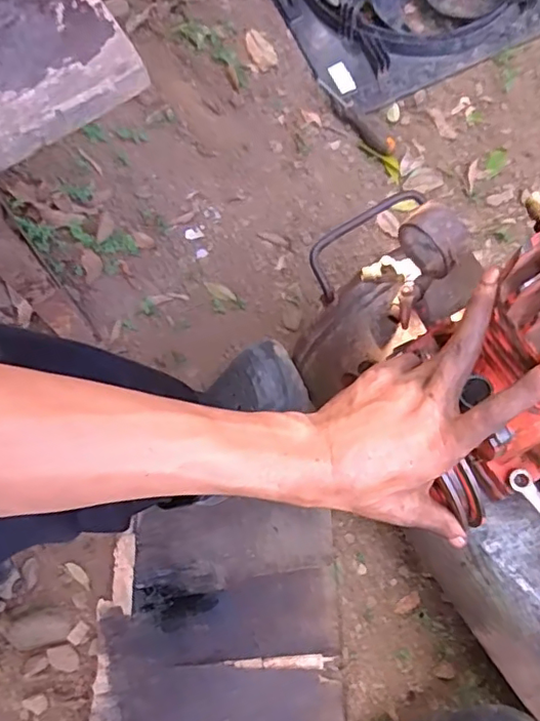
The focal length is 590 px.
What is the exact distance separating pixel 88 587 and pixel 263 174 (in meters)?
0.66

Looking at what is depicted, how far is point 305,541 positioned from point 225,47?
79.4cm

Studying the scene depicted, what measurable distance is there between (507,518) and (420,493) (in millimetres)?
184

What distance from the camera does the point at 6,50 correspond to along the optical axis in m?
0.52

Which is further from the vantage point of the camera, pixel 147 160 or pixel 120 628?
pixel 147 160

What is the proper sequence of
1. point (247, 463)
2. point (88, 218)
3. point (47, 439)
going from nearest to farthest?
point (47, 439) → point (247, 463) → point (88, 218)

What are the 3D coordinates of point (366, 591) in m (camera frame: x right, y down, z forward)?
(0.133, 0.319, 0.751)

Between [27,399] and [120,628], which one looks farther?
[120,628]

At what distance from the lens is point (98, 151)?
0.98 metres

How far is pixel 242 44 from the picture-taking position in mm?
1049

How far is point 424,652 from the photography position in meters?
0.71

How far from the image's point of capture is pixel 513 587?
1.614 ft

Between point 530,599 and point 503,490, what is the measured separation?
110mm

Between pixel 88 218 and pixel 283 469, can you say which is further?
pixel 88 218

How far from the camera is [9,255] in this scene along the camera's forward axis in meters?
0.65

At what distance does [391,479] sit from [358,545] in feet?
1.53

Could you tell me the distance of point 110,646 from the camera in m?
0.73

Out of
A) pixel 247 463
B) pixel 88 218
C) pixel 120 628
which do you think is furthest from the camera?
pixel 88 218

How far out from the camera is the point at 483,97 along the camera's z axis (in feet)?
3.26

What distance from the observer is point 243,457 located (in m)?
0.32

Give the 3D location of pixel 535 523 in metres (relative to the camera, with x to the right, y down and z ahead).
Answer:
(0.238, 0.149, 0.486)

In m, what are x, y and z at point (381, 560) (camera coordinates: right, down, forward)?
(0.155, 0.280, 0.760)

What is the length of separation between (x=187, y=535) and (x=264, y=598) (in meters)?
0.14
